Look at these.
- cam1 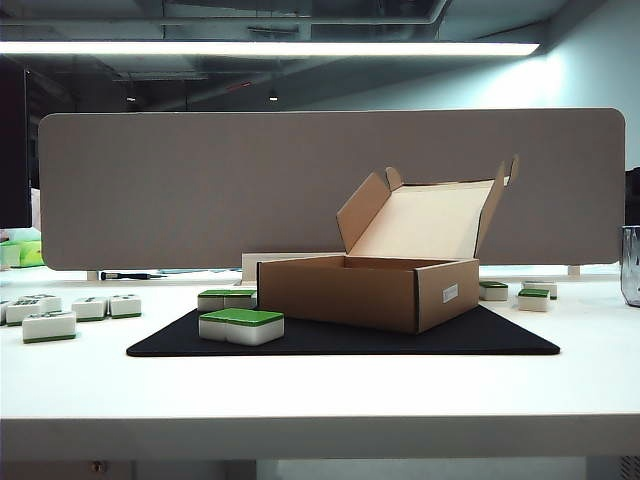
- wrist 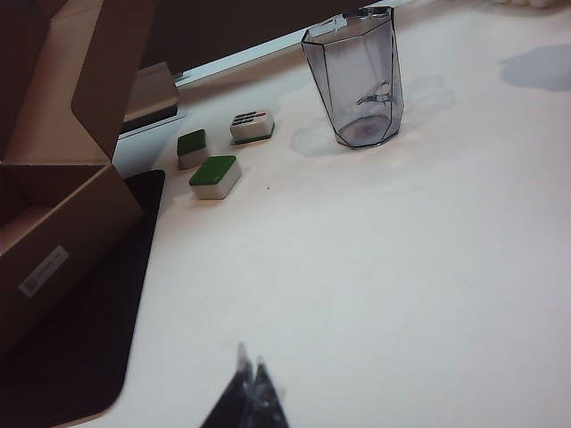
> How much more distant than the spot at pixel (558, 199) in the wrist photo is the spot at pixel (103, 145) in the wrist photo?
90 millimeters
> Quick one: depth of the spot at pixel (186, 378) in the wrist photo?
240 millimeters
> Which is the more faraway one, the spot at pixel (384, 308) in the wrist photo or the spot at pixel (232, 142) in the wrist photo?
the spot at pixel (232, 142) in the wrist photo
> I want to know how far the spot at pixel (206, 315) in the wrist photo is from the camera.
274 millimeters
